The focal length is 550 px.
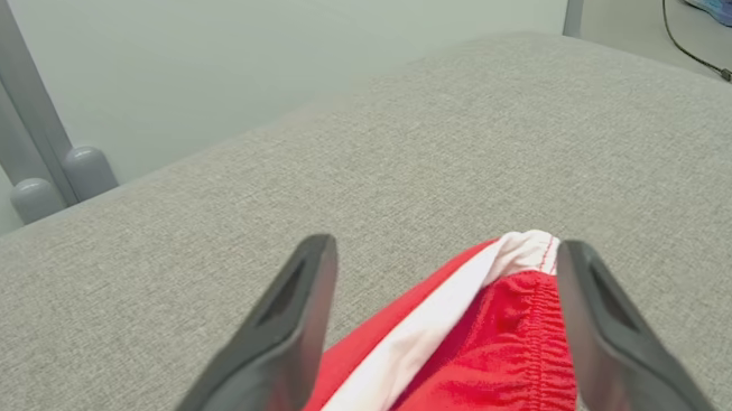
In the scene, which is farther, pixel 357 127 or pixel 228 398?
pixel 357 127

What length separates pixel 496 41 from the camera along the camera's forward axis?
0.47 metres

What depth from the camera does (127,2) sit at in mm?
551

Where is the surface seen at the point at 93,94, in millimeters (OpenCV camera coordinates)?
(-268, -109, 568)

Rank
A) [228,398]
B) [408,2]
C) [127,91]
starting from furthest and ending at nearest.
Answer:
[408,2] > [127,91] > [228,398]

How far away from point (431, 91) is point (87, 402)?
284 mm

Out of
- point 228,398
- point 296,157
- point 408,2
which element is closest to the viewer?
point 228,398

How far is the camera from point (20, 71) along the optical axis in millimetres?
517

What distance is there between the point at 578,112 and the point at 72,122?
0.48m

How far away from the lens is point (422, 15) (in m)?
0.81

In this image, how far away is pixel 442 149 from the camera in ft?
1.05

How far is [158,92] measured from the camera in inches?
24.00

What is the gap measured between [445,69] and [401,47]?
40.9 cm

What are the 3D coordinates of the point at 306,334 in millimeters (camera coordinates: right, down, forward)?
(-9, 20, 84)

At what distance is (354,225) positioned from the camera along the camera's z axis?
268 millimetres

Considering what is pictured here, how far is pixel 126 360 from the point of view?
214mm

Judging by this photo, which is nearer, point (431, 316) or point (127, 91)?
point (431, 316)

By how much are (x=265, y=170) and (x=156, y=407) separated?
157 mm

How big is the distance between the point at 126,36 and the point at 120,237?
35.4 cm

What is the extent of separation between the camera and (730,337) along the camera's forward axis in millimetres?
204

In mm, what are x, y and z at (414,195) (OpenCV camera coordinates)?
(25, -5, 285)

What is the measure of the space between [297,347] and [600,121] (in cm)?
31.2
